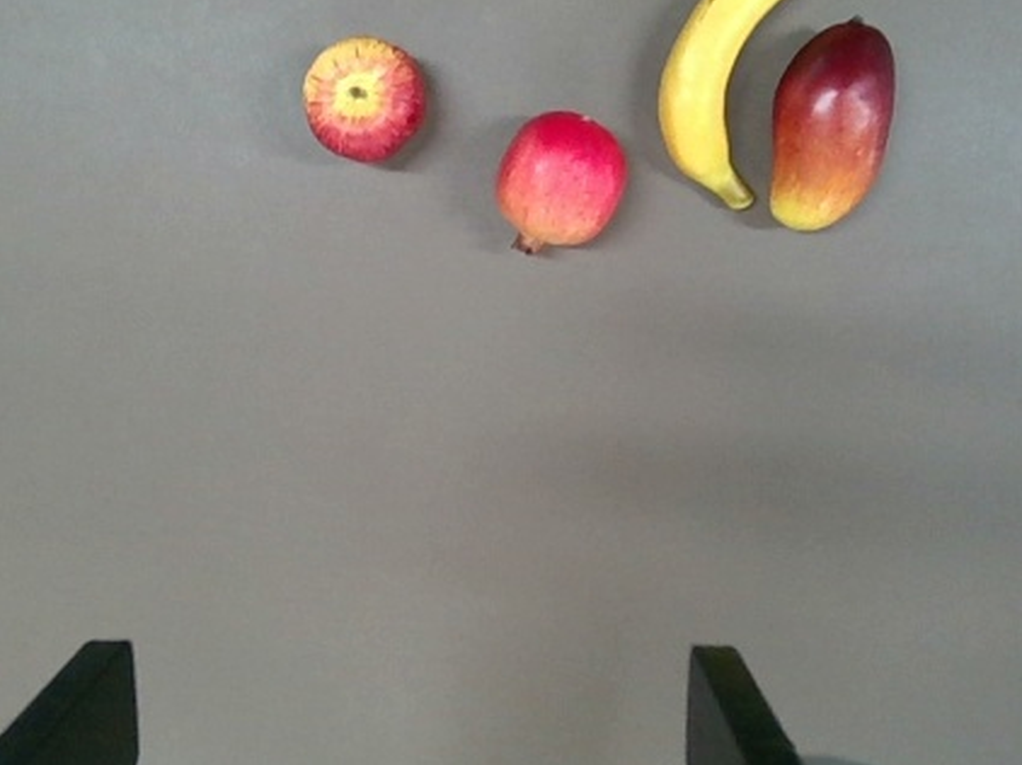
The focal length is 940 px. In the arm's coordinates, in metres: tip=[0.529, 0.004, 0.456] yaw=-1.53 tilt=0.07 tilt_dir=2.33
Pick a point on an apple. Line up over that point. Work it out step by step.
Apple: at (362, 88)
Going straight down, the gripper lands at: (492, 339)
Gap right in the image ~ -0.069 m
Gap up in the image ~ 0.156 m
Image right, in the arm's axes = (cos(yaw), sin(yaw)) = (cos(-1.53), sin(-1.53)) = (0.041, -0.999)
Image up, in the arm's axes = (-sin(yaw), cos(yaw)) = (0.999, 0.041)
Move = gap right * image right + gap up * image up = -0.069 * (0.041, -0.999) + 0.156 * (0.999, 0.041) = (0.153, 0.075) m
Goal = tip + move = (0.529, 0.004) + (0.153, 0.075) = (0.682, 0.079) m
Distance to move = sqrt(0.153**2 + 0.075**2) = 0.170 m
Lined up before the move (within 0.02 m)? 0.170 >= 0.02, so no
